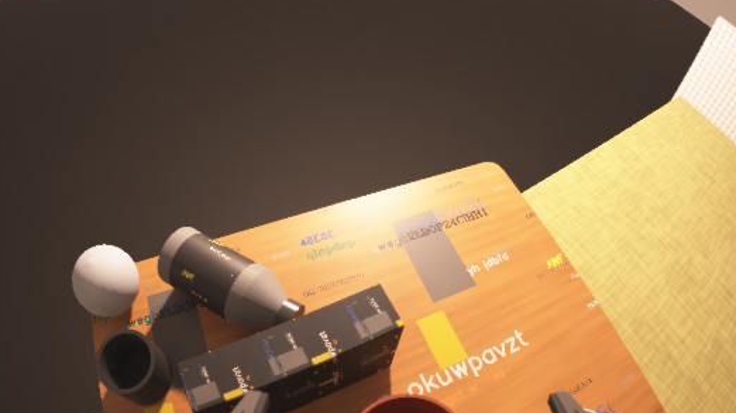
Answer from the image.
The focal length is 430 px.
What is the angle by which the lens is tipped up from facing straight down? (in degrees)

38

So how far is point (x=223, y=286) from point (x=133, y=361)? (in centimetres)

12

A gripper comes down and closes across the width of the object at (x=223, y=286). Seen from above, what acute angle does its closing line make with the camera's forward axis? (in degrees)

26

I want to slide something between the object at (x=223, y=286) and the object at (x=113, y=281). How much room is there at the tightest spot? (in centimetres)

2

